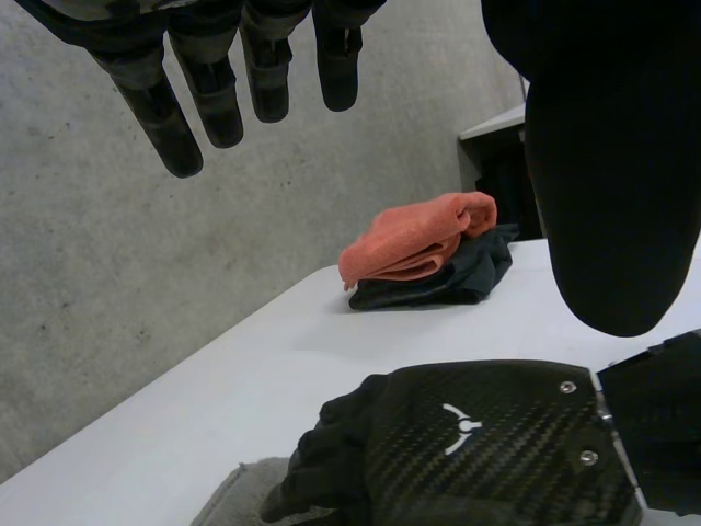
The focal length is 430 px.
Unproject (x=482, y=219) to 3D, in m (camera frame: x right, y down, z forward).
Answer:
(0.178, -0.064, 0.586)

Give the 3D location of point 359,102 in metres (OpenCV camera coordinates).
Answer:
(0.023, -0.461, 1.205)

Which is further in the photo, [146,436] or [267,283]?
[267,283]

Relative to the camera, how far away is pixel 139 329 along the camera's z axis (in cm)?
68.0

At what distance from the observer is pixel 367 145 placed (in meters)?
1.218

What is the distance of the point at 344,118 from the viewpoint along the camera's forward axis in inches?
45.03

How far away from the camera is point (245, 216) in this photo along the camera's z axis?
2.831 ft

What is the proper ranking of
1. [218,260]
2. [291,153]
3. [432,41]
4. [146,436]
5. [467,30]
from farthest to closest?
[467,30], [432,41], [291,153], [218,260], [146,436]

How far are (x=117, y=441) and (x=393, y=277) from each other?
409mm

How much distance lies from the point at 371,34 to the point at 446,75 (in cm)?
51.2

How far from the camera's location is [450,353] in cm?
47.2

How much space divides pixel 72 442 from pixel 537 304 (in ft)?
2.061

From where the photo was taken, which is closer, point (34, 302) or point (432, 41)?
point (34, 302)

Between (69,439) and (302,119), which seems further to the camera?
(302,119)

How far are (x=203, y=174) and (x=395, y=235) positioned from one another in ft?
1.371

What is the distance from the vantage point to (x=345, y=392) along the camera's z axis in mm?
465

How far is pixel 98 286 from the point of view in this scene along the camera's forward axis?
0.637m

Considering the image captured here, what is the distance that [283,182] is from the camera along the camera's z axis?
3.113ft

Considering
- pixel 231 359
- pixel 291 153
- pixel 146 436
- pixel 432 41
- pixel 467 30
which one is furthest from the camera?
pixel 467 30

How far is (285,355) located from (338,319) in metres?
0.106

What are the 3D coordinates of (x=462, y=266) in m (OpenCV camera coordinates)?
(0.143, 0.000, 0.554)

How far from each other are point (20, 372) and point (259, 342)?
0.314 meters

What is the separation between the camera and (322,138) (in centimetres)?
106.8
